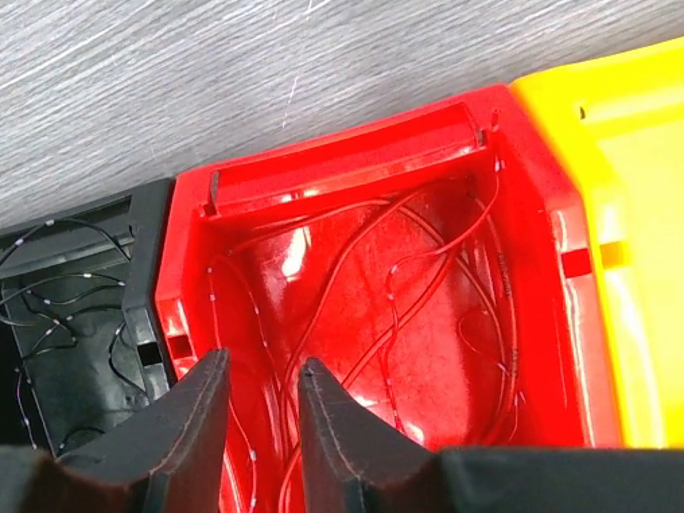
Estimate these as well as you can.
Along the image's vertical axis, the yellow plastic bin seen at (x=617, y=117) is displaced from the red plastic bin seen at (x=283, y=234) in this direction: up.
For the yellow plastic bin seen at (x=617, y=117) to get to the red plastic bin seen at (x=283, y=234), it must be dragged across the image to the left.
